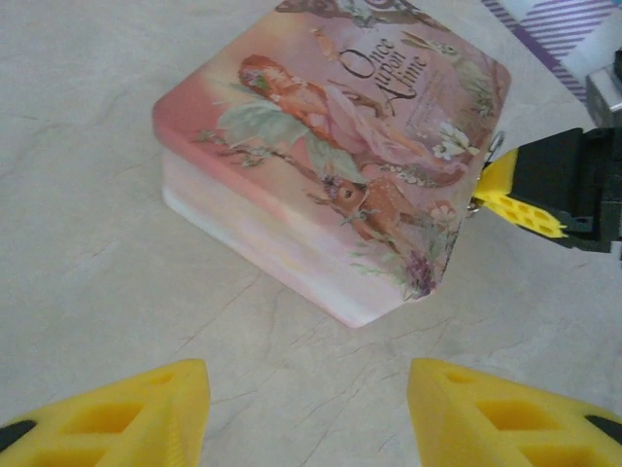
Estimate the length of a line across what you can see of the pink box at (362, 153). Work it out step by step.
Real size ≈ 17.4 cm
Opposite edges: (215, 56), (462, 219)
Size in the image = √((462 − 215)² + (219 − 56)²) = 296 px
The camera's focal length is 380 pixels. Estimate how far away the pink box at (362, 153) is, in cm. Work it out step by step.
Distance = focal length × real size ÷ size in the image = 380 × 17.4 ÷ 296 = 22.3 cm
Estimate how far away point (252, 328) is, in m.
0.248
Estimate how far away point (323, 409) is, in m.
0.239
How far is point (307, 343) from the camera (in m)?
0.254
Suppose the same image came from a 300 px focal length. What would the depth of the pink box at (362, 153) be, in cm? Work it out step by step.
Distance = focal length × real size ÷ size in the image = 300 × 17.4 ÷ 296 = 17.6 cm
